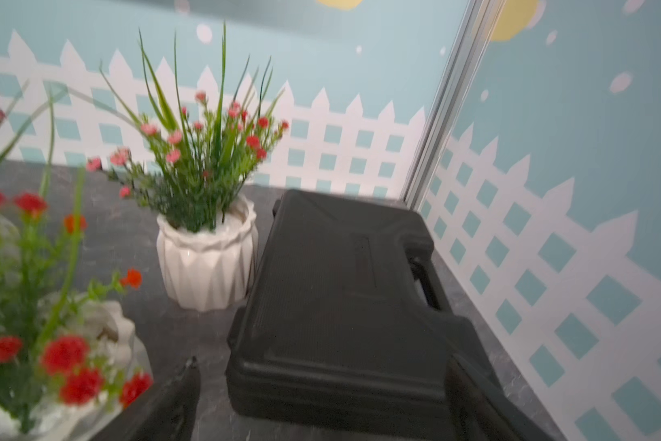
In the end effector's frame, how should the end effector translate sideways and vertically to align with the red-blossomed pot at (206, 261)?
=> left by 101 millimeters, then down by 41 millimeters
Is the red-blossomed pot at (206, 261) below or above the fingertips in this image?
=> above
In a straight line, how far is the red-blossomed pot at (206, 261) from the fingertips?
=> 169 millimeters
